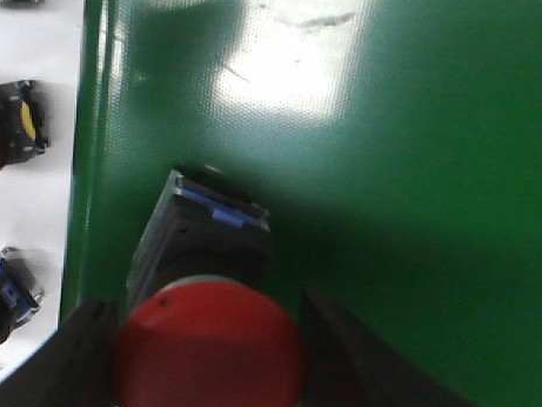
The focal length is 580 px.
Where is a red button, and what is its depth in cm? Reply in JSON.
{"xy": [211, 354], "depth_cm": 11.1}
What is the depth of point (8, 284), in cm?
24.1
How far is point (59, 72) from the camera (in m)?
0.24
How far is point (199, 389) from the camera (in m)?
0.11
